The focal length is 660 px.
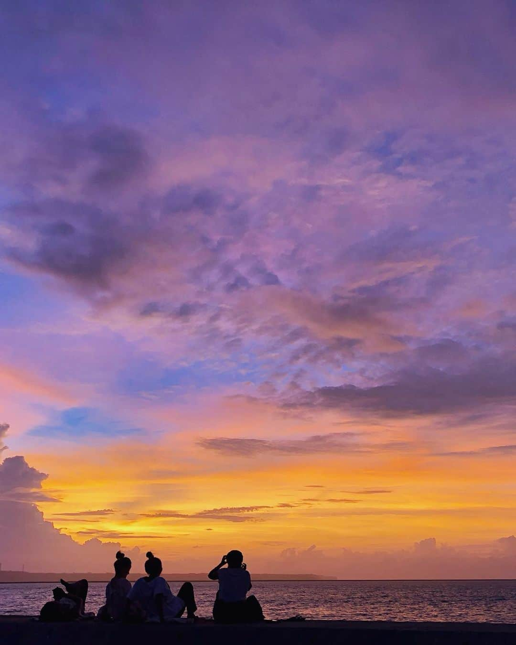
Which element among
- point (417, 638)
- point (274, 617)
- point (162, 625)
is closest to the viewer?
point (417, 638)

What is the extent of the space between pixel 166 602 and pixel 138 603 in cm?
59

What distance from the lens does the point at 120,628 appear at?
10969 mm

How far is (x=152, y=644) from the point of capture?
34.6 ft

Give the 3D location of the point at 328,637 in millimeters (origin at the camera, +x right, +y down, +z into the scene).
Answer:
(1029, 4562, 9586)

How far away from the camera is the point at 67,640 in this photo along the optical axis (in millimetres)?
11195

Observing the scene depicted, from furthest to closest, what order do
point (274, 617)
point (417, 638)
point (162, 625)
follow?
point (274, 617) > point (162, 625) > point (417, 638)

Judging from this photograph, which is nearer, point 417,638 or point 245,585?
point 417,638

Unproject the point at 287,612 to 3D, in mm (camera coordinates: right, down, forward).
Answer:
(3574, 34740, 79125)

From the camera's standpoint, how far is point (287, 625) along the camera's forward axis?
10.4 m

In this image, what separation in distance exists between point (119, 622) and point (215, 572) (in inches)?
80.3

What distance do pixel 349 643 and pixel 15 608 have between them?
8151 centimetres

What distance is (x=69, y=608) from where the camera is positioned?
12656mm

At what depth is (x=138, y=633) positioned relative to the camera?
1077cm

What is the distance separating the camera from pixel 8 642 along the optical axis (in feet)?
37.4

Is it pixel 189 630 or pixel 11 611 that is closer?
pixel 189 630

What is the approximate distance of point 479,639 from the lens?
29.6ft

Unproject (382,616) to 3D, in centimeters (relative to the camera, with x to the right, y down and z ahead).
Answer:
(1492, 3511, 7894)

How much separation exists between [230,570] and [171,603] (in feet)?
3.98

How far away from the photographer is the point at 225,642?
33.2 feet

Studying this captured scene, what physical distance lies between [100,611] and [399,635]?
6971 mm

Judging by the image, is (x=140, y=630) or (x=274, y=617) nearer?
(x=140, y=630)

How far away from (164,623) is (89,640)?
4.15 feet
